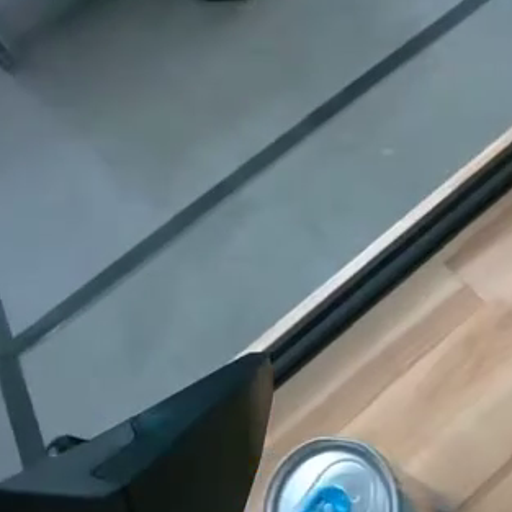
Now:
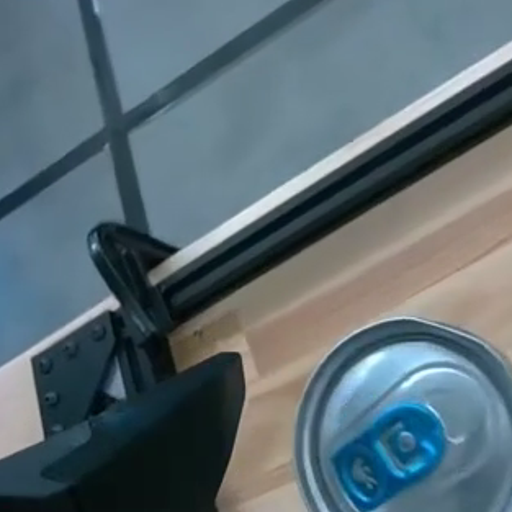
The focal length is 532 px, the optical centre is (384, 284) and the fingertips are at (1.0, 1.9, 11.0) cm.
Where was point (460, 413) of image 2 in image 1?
[355, 484]
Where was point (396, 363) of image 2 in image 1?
[317, 465]
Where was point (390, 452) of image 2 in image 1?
out of view
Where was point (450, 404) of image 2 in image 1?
[349, 481]
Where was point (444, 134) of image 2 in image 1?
[328, 321]
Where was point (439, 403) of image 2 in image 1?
[343, 482]
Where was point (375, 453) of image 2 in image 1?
out of view
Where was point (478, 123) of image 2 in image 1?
[349, 311]
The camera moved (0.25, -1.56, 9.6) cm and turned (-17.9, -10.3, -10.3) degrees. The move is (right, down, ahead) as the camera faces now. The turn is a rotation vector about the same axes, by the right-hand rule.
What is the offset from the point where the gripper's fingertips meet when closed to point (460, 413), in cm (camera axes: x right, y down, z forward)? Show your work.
In image 1: (355, 484)
Lens distortion: small
With the camera's turn undone = (355, 484) rotated by (17.9, 10.3, 10.3) degrees = (431, 310)
Parallax in y = 310 - 413 = -103 px
Pixels from centre = 310 - 284 = 26 px
Depth = (focal length * move down - pixels from centre * move ahead) / parallax = (532 * (-1.56) - 26 * 9.6) / (-103) = (-829.92 - 249.6) / (-103) = -1079.52 / (-103) = 10.5 cm
Right of the camera = (x - centre x) * depth / focal length = (460 - 384) * 10.5 / 532 = 1.5 cm
Down from the camera = (y - centre y) * depth / focal length = (413 - 284) * 10.5 / 532 = 2.5 cm
From the fingertips = (right, down, depth) - fingertips = (1.5, 2.5, 10.5) - (1.0, 1.9, 11.0) = (0.5, 0.6, -0.5) cm
Between the fingers? yes
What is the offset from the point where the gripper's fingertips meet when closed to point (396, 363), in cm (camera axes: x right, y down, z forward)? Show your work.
In image 1: (317, 465)
Lens distortion: small
With the camera's turn undone = (317, 465) rotated by (17.9, 10.3, 10.3) degrees = (399, 286)
Parallax in y = 286 - 363 = -77 px
Pixels from centre = 286 - 284 = 2 px
Depth = (focal length * move down - pixels from centre * move ahead) / parallax = (532 * (-1.56) - 2 * 9.6) / (-77) = (-829.92 - 19.2) / (-77) = -849.12 / (-77) = 11.0 cm
Right of the camera = (x - centre x) * depth / focal length = (396 - 384) * 11.0 / 532 = 0.2 cm
Down from the camera = (y - centre y) * depth / focal length = (363 - 284) * 11.0 / 532 = 1.6 cm
From the fingertips = (right, down, depth) - fingertips = (0.2, 1.6, 11.0) - (1.0, 1.9, 11.0) = (-0.8, -0.3, 0.0) cm
Between the fingers? yes
